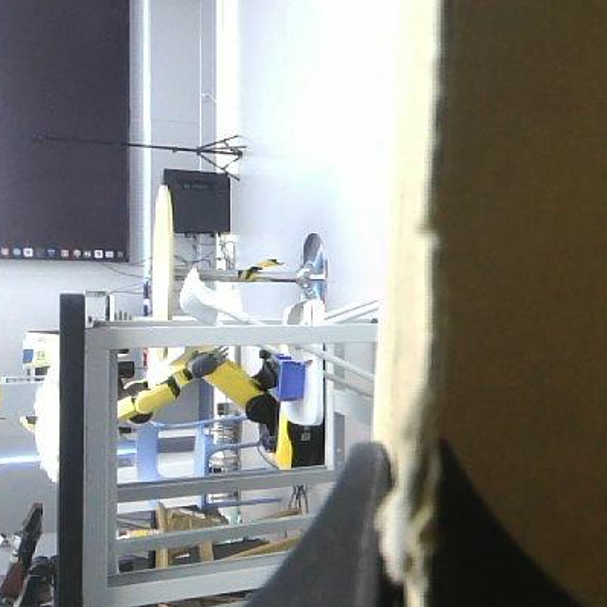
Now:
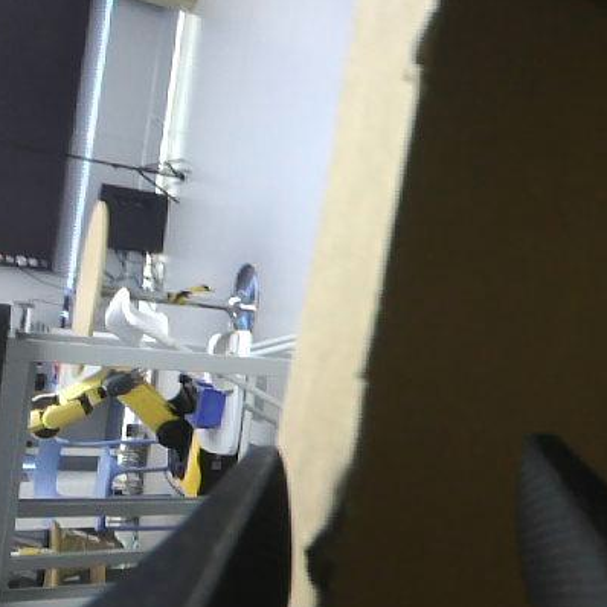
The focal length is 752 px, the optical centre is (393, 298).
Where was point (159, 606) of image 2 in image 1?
on the gripper
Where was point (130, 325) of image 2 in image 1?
[205, 305]
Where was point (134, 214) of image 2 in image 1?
[198, 196]
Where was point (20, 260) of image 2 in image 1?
[97, 253]
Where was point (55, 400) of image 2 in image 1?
[145, 385]
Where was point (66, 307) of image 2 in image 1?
[146, 295]
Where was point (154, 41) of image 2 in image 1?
[195, 17]
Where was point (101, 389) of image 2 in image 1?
[187, 371]
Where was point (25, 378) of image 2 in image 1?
[107, 366]
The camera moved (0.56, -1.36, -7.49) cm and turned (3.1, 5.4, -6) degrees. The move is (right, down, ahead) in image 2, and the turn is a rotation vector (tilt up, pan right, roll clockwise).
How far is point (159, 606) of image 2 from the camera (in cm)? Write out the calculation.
Same point in image 1: it moves with the camera, so can't triangulate
Depth ≈ 7.4 cm
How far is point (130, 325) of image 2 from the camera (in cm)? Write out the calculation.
Same point in image 1: (205, 305)
Lens distortion: small
Corrected for the turn = (205, 305) rotated by (-3.1, -5.4, 6) degrees = (126, 322)
Disparity in x = 126 − 130 = -4 px, too small to triangulate
Depth ≈ 323.2 cm
